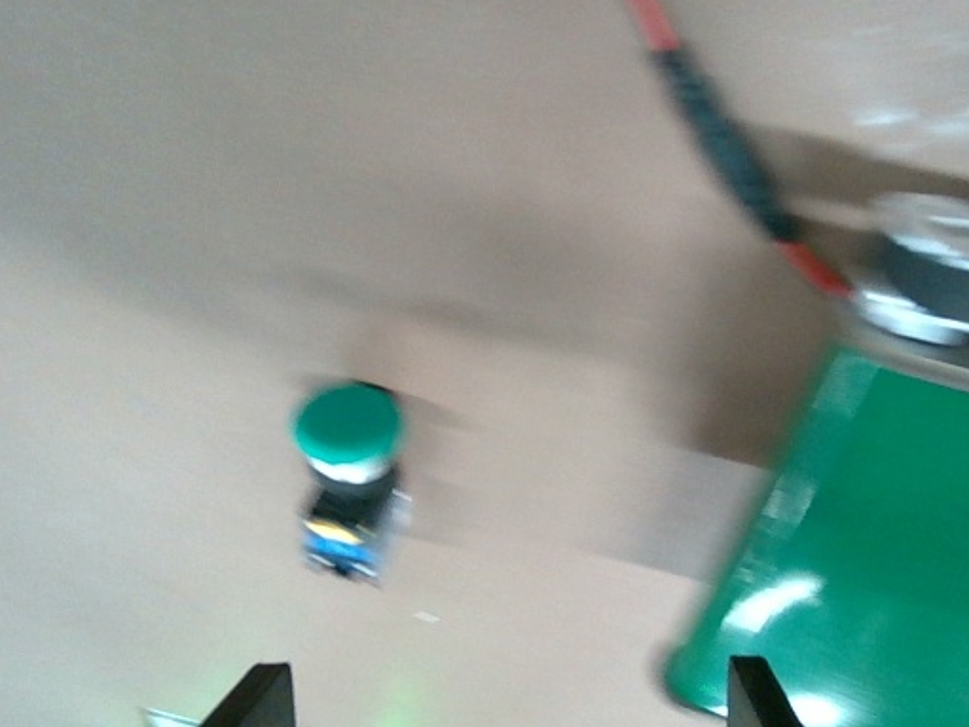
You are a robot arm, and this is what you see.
<question>Give your best guess for how wide the green-capped button is.
(A) 36 mm
(B) 73 mm</question>
<answer>(A) 36 mm</answer>
